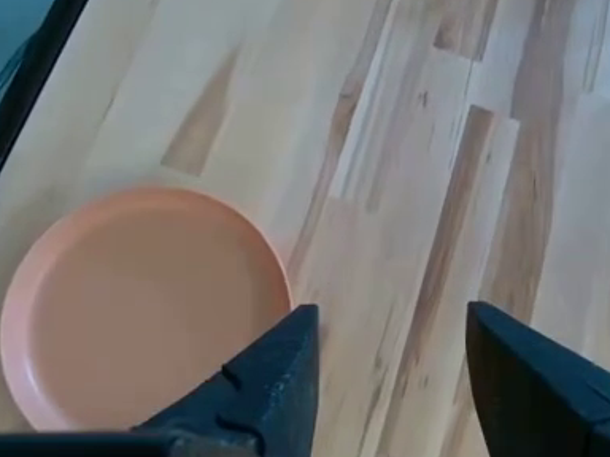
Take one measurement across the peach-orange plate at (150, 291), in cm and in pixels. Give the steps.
Real size: about 18.5 cm
Opposite edges: (8, 383), (250, 222)
Size in the image = sqrt((250 - 8)^2 + (383 - 222)^2) = 291 px
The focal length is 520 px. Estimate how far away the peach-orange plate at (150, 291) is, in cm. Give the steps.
Depth = focal length * real size / size in the image = 520 * 18.5 / 291 = 33.1 cm
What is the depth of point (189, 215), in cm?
37.3
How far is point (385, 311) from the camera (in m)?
0.379
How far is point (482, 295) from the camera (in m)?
0.390
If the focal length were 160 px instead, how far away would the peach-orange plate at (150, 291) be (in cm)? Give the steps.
Depth = focal length * real size / size in the image = 160 * 18.5 / 291 = 10.2 cm
